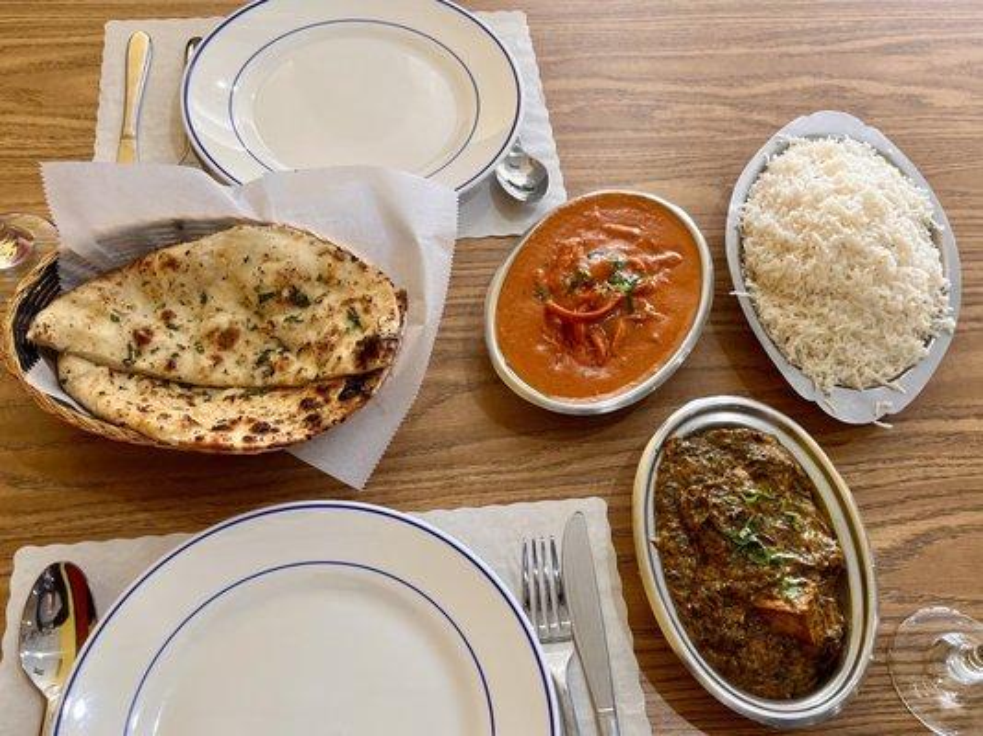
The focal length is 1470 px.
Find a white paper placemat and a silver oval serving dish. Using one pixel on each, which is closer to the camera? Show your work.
White paper placemat: at (172, 129), depth ≈ 109.6 cm
Silver oval serving dish: at (840, 525), depth ≈ 92.8 cm
Comparison: 92.8 < 109.6
Answer: silver oval serving dish
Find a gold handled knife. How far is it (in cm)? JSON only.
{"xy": [133, 94], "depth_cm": 110.1}
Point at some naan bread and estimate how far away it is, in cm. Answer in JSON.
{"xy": [234, 313], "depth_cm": 96.2}
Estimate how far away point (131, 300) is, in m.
0.953
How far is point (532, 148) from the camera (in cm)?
112.2
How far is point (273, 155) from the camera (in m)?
1.077
